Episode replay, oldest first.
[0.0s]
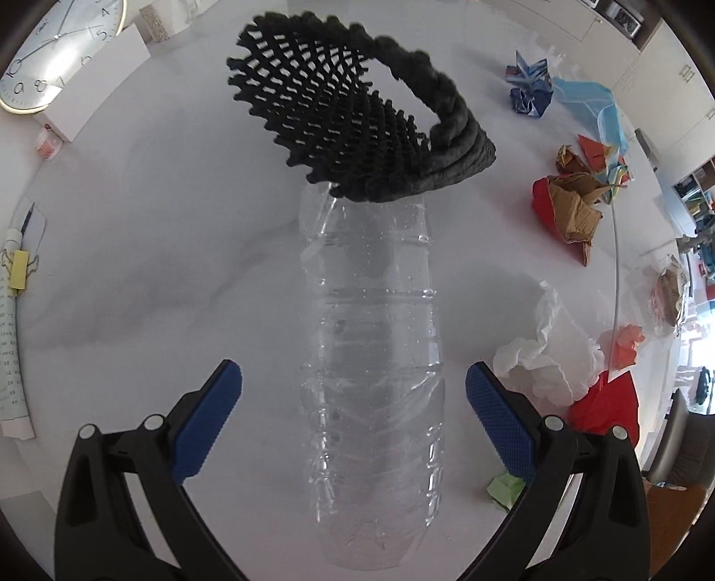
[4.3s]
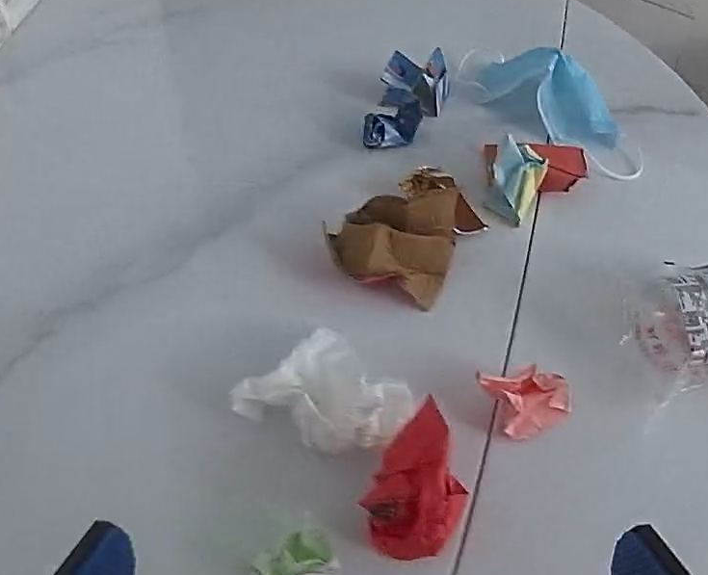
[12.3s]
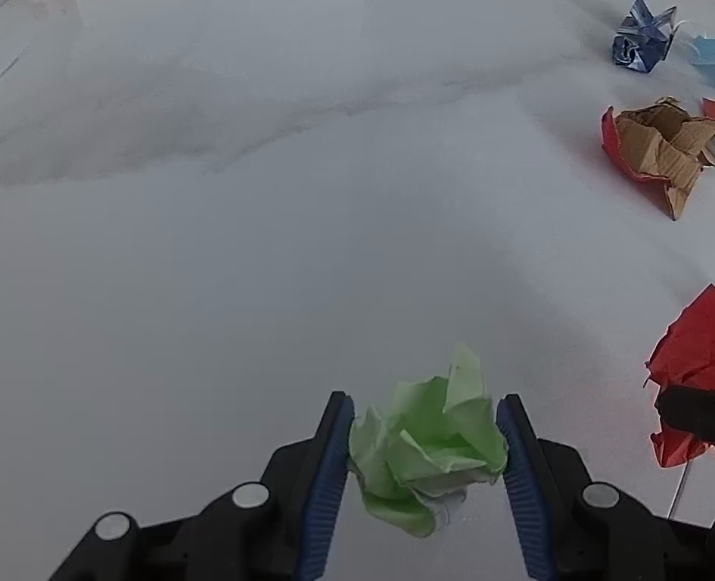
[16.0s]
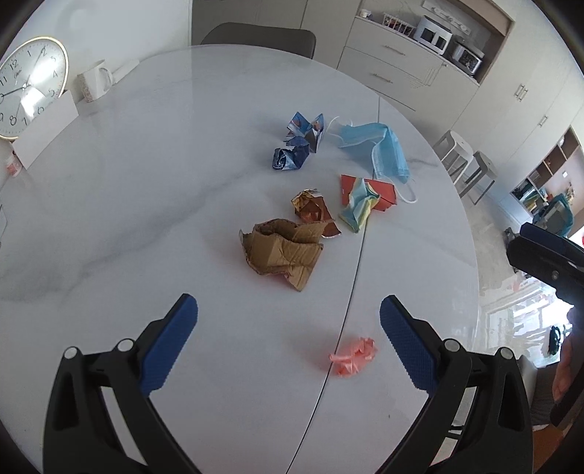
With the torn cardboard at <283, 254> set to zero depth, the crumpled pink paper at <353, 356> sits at -1.6 inches.
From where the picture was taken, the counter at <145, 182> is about 10.0 inches away.
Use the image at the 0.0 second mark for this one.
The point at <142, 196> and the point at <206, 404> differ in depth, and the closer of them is the point at <206, 404>.
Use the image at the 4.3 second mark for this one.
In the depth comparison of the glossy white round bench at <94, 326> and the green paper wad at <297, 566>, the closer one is the green paper wad.
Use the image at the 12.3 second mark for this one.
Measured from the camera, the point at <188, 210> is 9.5 inches away.
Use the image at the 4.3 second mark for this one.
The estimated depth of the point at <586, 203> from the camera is 17.8 inches.
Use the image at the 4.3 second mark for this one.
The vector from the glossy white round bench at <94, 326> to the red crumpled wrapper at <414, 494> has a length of 9.5 inches.
